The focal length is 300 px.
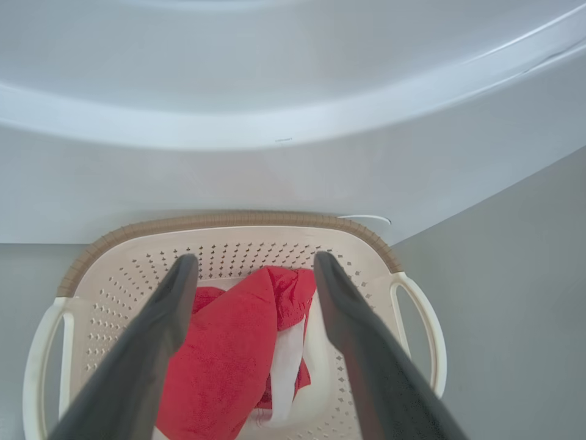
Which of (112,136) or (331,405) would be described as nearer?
(112,136)

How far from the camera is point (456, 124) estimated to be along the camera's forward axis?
0.18m

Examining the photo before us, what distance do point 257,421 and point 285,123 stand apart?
12.00 inches

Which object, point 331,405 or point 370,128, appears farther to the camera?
point 331,405

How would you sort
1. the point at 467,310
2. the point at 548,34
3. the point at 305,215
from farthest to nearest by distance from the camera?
the point at 467,310 → the point at 305,215 → the point at 548,34

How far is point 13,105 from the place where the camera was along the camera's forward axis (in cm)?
13.1

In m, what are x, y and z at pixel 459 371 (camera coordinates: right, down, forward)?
(0.237, 0.218, 0.453)

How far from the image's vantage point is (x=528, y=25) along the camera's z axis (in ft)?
0.46

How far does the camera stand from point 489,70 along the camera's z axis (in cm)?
15.3

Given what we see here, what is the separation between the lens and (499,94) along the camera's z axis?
163mm

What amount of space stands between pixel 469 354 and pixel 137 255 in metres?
0.48

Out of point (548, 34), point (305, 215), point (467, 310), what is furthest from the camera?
point (467, 310)

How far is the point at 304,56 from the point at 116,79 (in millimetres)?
94

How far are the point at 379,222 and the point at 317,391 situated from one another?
195mm

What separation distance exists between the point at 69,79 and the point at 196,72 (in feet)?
0.20

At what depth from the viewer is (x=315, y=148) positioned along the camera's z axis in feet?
0.62

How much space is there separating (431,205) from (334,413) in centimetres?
22.5

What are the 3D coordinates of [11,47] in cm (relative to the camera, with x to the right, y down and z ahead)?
(-12.2, -7.5, 10.9)

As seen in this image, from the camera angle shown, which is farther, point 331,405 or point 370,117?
point 331,405

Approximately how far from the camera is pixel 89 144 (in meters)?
0.16

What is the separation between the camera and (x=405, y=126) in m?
0.18

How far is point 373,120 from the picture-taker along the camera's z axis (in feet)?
0.58

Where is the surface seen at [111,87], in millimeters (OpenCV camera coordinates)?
(-92, -68, 139)
